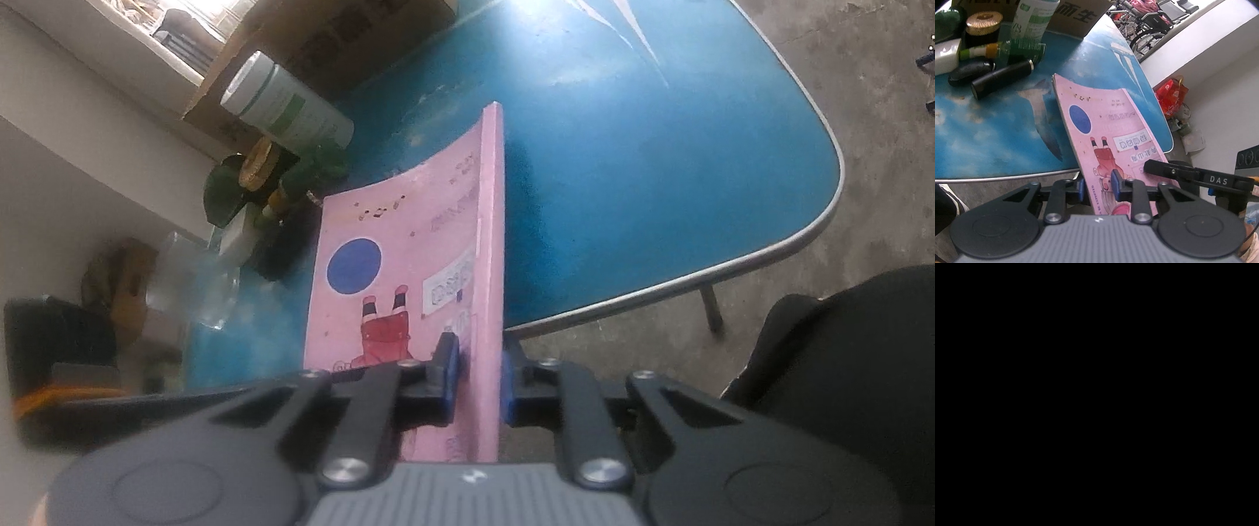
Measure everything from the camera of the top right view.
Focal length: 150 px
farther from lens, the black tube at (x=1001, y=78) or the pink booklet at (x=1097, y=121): the pink booklet
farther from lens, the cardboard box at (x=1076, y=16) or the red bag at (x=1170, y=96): the red bag
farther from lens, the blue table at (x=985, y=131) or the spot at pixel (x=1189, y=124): the spot at pixel (x=1189, y=124)
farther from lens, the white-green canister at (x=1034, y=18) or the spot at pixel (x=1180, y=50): the spot at pixel (x=1180, y=50)
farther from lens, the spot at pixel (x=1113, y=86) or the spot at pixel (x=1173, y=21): the spot at pixel (x=1173, y=21)
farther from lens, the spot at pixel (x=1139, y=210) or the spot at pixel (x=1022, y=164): the spot at pixel (x=1022, y=164)
